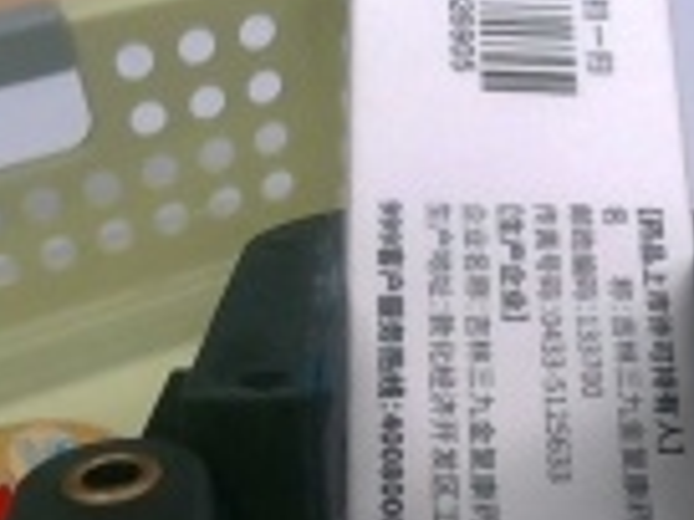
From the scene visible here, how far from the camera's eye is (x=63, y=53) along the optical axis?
0.264 m

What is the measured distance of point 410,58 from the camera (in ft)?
0.303

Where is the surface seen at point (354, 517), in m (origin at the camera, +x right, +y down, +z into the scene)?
(0.001, 0.018, 0.077)

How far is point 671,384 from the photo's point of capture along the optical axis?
78mm

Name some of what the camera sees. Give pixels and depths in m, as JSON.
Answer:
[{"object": "flat green-and-white box", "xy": [528, 405], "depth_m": 0.078}]

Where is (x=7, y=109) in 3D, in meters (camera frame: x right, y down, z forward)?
(-0.106, -0.046, 0.370)

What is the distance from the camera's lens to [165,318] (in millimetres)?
305

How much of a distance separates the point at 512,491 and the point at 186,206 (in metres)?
0.234

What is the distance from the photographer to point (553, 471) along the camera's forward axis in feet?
0.249

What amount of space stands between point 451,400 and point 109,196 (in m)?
0.223

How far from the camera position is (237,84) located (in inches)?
11.21

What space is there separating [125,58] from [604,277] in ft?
0.676

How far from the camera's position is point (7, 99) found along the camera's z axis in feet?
1.223

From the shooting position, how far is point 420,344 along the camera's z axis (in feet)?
0.265
